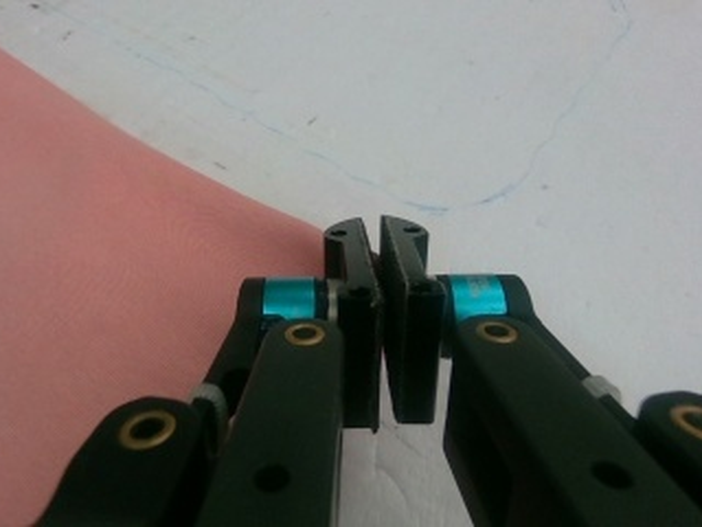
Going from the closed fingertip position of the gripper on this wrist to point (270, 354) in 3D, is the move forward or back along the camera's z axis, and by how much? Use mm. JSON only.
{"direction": "back", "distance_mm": 45}

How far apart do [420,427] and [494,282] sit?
0.05m

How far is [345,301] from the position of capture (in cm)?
8.6

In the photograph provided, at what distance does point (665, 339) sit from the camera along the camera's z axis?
14.1cm

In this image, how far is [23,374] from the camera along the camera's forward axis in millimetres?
122

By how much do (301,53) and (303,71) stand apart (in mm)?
12

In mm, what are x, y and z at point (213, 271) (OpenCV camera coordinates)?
(-42, 2, 144)

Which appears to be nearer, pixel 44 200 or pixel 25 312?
pixel 25 312

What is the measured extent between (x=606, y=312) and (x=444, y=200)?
0.06m

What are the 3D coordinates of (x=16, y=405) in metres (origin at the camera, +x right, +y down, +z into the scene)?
(-0.086, 0.037, 0.118)

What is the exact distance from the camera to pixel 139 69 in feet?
0.63

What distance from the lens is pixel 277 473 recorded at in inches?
1.95

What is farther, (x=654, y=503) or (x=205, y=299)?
(x=205, y=299)

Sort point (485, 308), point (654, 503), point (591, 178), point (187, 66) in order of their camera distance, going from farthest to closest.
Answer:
1. point (187, 66)
2. point (591, 178)
3. point (485, 308)
4. point (654, 503)

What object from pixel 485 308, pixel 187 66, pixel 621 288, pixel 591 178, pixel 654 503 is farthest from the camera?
pixel 187 66

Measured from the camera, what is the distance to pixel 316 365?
6.6 centimetres

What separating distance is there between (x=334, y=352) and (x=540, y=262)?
105mm

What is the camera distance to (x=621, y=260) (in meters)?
0.15

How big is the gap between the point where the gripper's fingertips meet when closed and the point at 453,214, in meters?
0.06

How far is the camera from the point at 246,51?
20.2cm

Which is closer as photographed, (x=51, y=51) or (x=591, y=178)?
(x=591, y=178)

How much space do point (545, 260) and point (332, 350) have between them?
0.348 feet

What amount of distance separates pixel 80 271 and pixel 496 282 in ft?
0.40

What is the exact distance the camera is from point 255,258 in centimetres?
14.5

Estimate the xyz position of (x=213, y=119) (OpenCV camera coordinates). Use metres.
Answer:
(-0.052, -0.055, 0.179)

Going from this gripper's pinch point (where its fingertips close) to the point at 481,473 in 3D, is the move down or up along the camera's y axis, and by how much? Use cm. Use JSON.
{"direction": "down", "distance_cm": 2.4}

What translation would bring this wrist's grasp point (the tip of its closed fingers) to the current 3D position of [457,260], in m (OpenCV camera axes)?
(0.031, -0.007, 0.039)
